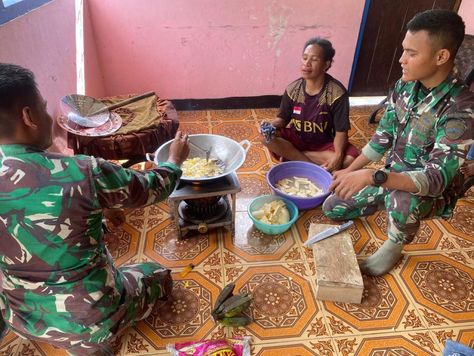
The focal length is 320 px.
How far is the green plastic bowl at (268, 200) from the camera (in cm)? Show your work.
Opposite edges: (247, 212), (298, 212)
Real size ≈ 38.1 cm
Apparent size = 298 − 247 = 51 px
Distance = focal length × real size ÷ apparent size = 320 × 38.1 ÷ 51 = 239.1 cm
